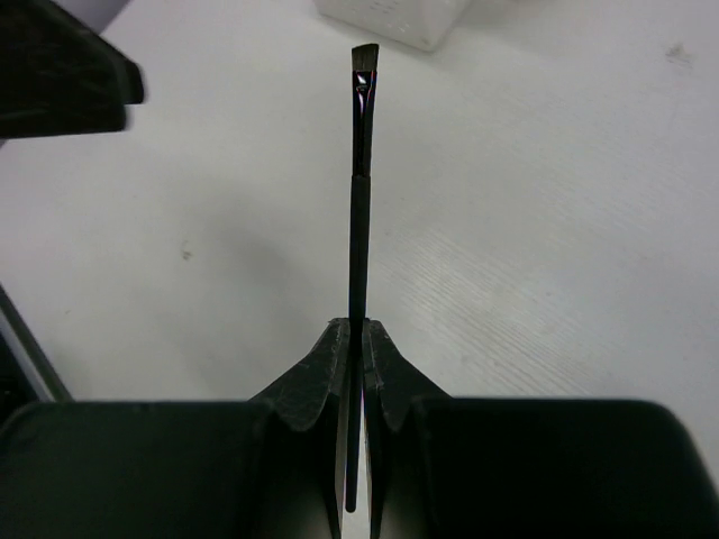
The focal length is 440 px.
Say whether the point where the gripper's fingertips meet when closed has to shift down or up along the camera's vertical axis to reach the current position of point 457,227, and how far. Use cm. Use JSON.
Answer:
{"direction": "up", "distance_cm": 4.6}

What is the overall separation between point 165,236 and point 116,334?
8.3 cm

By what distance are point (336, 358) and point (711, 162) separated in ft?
0.848

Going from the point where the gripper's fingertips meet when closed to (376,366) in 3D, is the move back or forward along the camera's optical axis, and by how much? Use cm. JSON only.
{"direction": "back", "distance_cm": 5.0}

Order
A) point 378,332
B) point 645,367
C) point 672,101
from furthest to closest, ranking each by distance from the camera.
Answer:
point 672,101 > point 645,367 > point 378,332

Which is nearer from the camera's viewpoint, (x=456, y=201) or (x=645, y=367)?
(x=645, y=367)

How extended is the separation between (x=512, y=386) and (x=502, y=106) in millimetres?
182

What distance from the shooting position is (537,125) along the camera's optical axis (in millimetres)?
282

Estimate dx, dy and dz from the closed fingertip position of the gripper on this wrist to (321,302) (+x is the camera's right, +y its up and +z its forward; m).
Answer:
(-0.022, -0.002, 0.142)

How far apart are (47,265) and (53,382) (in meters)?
0.105

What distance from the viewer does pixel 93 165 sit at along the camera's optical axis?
0.402 meters

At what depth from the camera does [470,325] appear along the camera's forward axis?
257mm

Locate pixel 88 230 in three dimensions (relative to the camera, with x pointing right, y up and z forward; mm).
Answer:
(-230, 32, 378)

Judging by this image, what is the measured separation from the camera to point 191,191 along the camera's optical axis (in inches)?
13.99

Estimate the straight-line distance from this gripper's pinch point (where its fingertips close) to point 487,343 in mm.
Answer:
129

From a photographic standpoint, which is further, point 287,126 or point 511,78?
point 287,126

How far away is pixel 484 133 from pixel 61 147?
39.6cm

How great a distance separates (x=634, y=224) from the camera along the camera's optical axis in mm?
247

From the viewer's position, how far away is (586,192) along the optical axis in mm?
260

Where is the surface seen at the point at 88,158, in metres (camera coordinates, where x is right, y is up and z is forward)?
(-0.248, 0.101, 0.407)

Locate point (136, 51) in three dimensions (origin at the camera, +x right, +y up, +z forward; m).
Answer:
(-0.217, 0.215, 0.435)

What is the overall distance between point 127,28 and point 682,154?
50.2 centimetres

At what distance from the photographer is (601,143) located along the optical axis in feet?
0.873

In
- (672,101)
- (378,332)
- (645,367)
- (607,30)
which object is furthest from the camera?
(607,30)

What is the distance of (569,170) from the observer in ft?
0.877

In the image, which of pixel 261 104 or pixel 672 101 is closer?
pixel 672 101

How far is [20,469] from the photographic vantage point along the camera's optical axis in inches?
1.23
